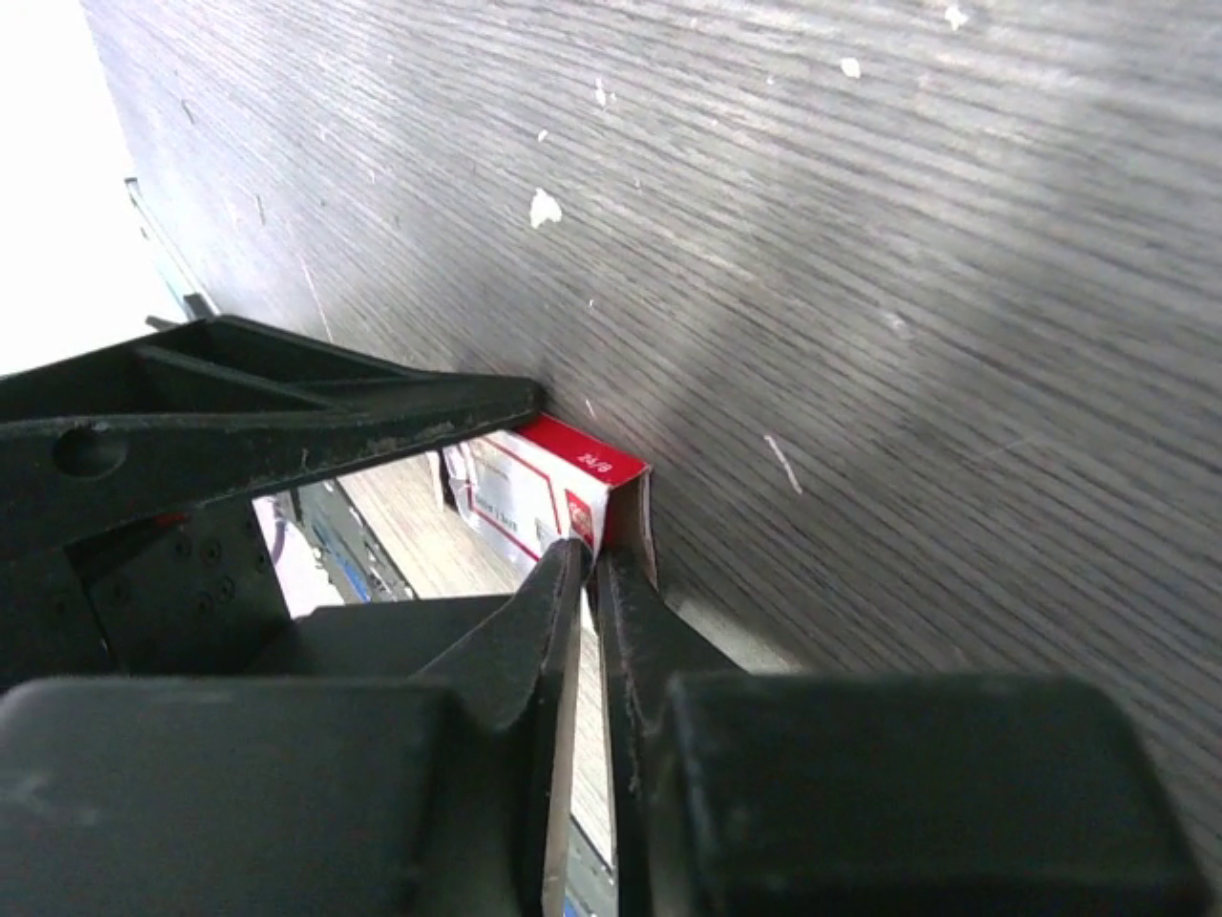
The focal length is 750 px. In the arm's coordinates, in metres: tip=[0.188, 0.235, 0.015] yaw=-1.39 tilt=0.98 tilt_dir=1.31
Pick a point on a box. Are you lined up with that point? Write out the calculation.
Box: at (541, 482)
Where the gripper would land if lowered vertically: (622, 542)
Offset right in the picture ≈ -0.014 m
Offset up in the picture ≈ 0.011 m
Picture right, in the arm's axes = (cos(yaw), sin(yaw)) = (cos(-1.39), sin(-1.39)) = (0.180, -0.984)
Picture up, in the arm's axes = (-sin(yaw), cos(yaw)) = (0.984, 0.180)
Move = offset right · picture right + offset up · picture up = -0.014 · (0.180, -0.984) + 0.011 · (0.984, 0.180) = (0.008, 0.016) m
New position = tip + move = (0.188, 0.235) + (0.008, 0.016) = (0.196, 0.251) m
Length of the move = √(0.008² + 0.016²) = 0.018 m
Lined up (within 0.02 m)? 0.018 < 0.02, so yes
